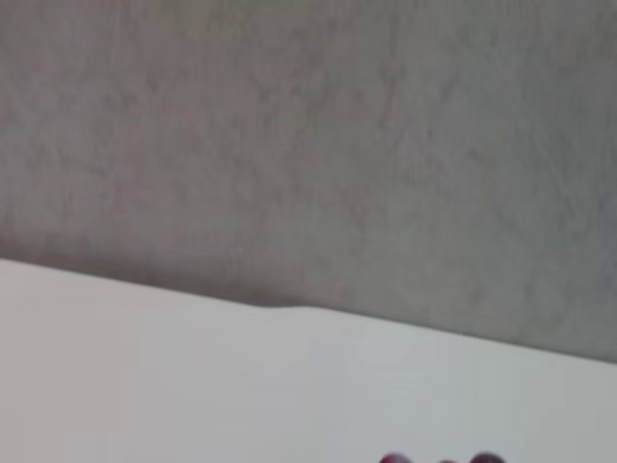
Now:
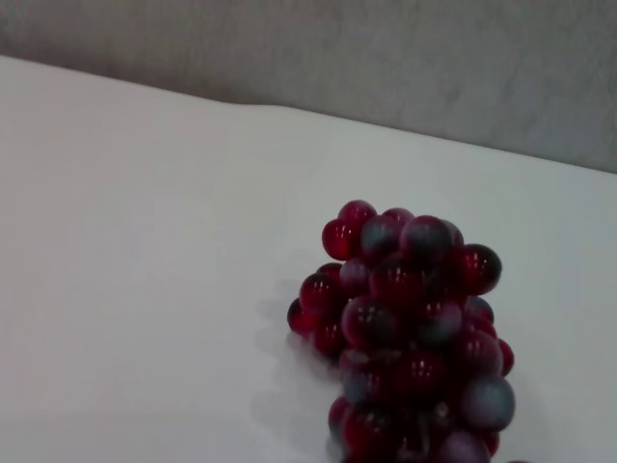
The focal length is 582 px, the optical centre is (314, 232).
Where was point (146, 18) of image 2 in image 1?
[186, 231]
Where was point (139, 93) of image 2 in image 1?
[178, 301]
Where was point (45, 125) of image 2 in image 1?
[90, 344]
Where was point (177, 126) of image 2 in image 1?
[214, 336]
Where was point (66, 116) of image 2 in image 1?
[109, 332]
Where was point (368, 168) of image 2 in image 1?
[401, 374]
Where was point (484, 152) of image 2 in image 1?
[513, 350]
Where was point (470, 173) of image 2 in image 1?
[503, 375]
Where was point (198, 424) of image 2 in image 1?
out of view
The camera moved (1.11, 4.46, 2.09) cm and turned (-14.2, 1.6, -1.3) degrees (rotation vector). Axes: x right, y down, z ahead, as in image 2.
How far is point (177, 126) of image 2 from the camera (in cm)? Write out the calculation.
Match in image 1: (214, 336)
Lens distortion: small
Corrected for the turn = (214, 336) rotated by (14.2, -1.6, 1.3) degrees = (198, 188)
Shift in y = 188 − 126 = 62 px
Pixels from centre = 188 − 232 = -44 px
Depth = (focal length × move down − pixels from centre × move ahead) ÷ shift = (582 × 4.46 − (-44) × 2.09) ÷ 62 = (2595.72 − (-91.96)) ÷ 62 = 2687.68 ÷ 62 = 43.3 cm
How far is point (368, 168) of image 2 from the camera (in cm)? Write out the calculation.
Match in image 1: (401, 374)
Lens distortion: small
Corrected for the turn = (401, 374) rotated by (14.2, -1.6, 1.3) degrees = (381, 228)
Shift in y = 228 − 168 = 60 px
Pixels from centre = 228 − 232 = -4 px
Depth = (focal length × move down − pixels from centre × move ahead) ÷ shift = (582 × 4.46 − (-4) × 2.09) ÷ 60 = (2595.72 − (-8.36)) ÷ 60 = 2604.08 ÷ 60 = 43.4 cm
